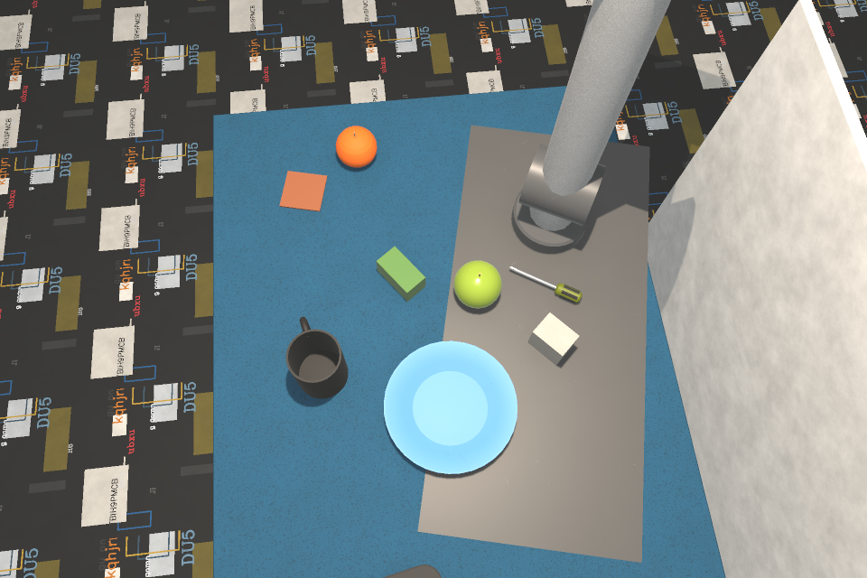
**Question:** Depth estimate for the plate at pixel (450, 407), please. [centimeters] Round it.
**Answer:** 106 centimeters.

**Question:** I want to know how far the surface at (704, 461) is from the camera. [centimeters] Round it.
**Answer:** 171 centimeters.

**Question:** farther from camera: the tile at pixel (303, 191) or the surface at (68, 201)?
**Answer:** The surface at (68, 201).

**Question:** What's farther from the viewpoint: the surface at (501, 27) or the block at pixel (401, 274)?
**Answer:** The surface at (501, 27).

